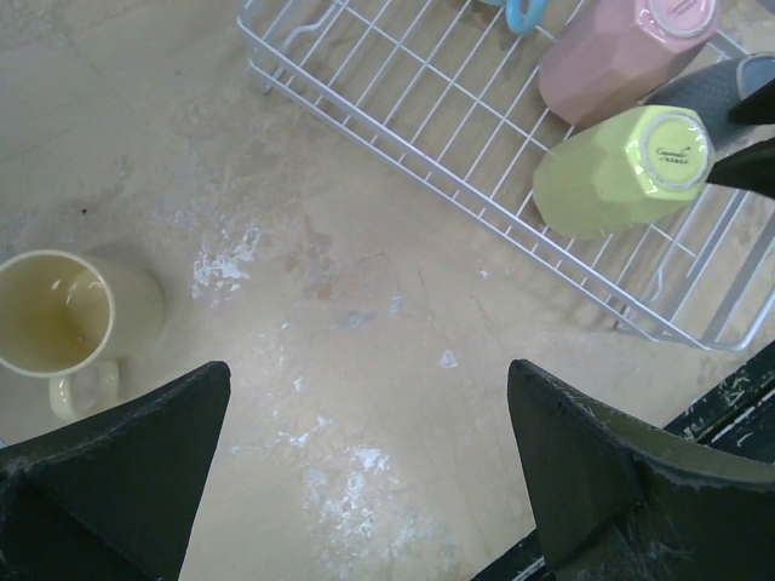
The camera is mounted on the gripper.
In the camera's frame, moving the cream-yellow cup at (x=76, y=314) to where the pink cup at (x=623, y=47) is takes 41 cm right, 18 cm up and 8 cm back.
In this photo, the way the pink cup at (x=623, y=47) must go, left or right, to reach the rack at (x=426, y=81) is left.
